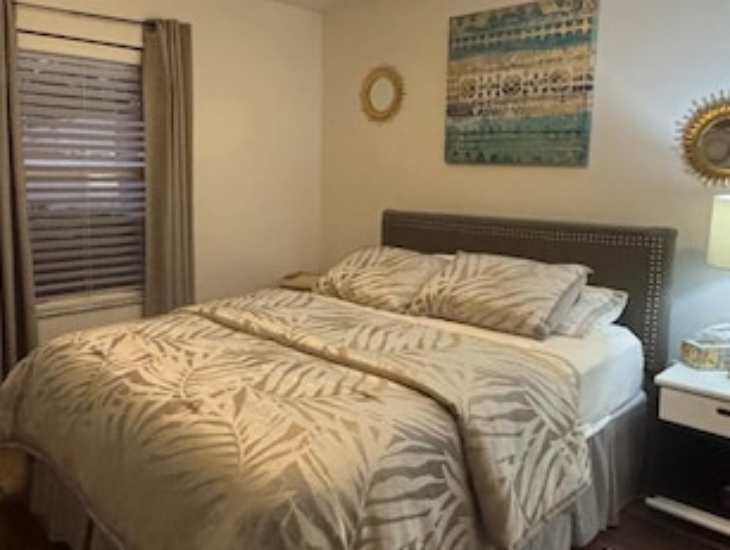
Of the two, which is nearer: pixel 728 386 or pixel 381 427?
pixel 381 427

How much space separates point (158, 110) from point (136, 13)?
55cm

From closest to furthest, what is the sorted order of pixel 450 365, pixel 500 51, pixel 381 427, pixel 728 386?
pixel 381 427
pixel 450 365
pixel 728 386
pixel 500 51

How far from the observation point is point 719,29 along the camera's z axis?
8.72 ft

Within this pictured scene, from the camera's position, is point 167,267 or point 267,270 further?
point 267,270

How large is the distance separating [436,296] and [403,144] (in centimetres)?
129

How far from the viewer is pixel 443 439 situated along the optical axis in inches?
67.4

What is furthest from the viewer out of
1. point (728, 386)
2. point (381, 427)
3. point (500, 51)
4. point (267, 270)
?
point (267, 270)

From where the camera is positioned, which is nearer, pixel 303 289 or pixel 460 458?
pixel 460 458

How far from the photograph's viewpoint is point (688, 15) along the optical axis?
2.72 m

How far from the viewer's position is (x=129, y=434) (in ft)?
5.50

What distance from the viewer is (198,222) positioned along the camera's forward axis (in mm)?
3650

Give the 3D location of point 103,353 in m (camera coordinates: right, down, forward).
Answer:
(-0.92, 0.27, 2.08)

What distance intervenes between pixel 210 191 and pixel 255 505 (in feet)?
8.74

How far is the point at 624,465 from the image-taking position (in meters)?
2.70

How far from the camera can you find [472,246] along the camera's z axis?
3.43 meters

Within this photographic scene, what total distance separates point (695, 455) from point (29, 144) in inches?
130

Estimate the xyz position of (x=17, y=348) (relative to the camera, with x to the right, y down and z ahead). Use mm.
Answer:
(-1705, 350, 2864)

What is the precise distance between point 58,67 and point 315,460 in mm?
2610

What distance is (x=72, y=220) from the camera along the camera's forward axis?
3.15 meters

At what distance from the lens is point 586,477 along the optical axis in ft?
7.19

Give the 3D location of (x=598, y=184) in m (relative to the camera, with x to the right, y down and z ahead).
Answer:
(1.12, -0.46, 3.08)

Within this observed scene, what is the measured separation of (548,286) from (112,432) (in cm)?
184
